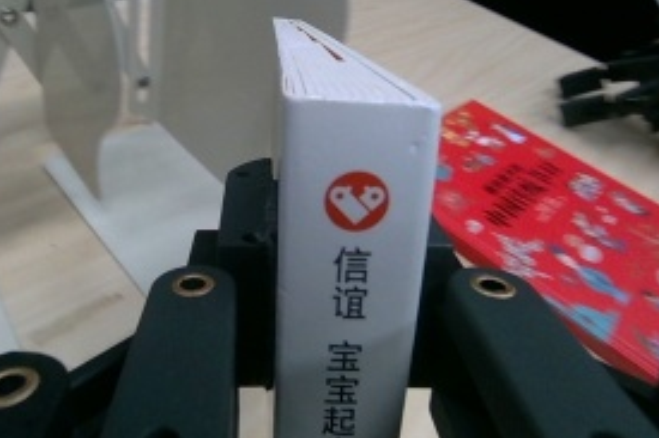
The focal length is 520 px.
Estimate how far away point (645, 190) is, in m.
0.420
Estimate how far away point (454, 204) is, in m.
0.345
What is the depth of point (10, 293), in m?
0.249
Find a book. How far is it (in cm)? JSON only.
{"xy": [355, 144], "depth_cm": 6.1}
